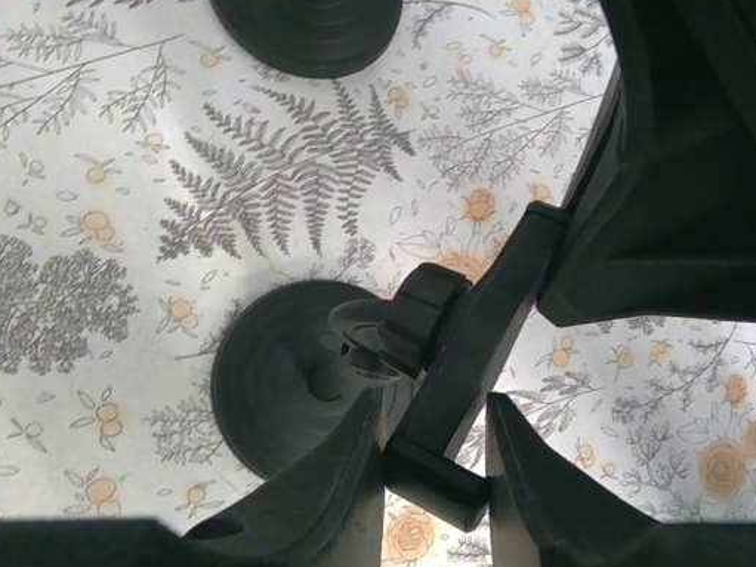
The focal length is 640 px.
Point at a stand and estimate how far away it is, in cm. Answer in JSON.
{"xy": [309, 12], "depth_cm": 35.4}
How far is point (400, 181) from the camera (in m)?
0.376
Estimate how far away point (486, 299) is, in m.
0.145
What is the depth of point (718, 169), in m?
0.118
